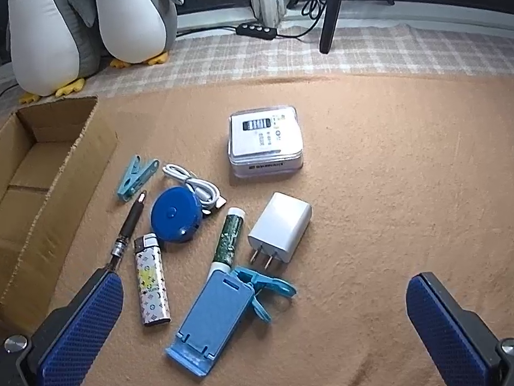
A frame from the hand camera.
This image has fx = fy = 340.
Input: Between saying the blue clip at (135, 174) is on the photo's right and saying it is on the photo's left, which is accurate, the second or the first?
Options: the first | the second
Output: the second
Input: With x increasing toward the image's left edge, which of the blue clip or the white charger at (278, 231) has the smaller x?
Options: the white charger | the blue clip
Output: the white charger
